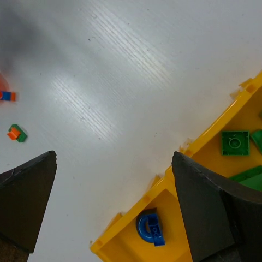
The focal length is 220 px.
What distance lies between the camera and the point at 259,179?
0.256 metres

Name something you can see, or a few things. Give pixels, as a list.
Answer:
- blue ring (150,228)
- tray (119,232)

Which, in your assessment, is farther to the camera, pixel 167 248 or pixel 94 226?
pixel 94 226

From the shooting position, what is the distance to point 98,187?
1.136 feet

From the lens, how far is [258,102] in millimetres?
274

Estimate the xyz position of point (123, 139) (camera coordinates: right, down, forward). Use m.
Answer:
(-0.012, 0.013, 0.329)

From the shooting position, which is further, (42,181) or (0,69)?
(0,69)

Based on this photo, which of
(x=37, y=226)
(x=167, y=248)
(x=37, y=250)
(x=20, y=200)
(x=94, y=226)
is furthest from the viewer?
(x=37, y=250)

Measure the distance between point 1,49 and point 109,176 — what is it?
296 mm

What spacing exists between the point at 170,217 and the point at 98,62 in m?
0.257

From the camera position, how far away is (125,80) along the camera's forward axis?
321mm

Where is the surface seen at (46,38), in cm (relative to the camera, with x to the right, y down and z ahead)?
(-14.0, -15.4, 34.7)

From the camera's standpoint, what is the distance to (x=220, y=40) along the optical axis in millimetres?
285

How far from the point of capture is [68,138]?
0.352m

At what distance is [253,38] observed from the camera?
276 millimetres

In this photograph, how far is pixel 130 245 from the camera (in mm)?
337

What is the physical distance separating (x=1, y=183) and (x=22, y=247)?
3.5 cm

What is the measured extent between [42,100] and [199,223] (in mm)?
331
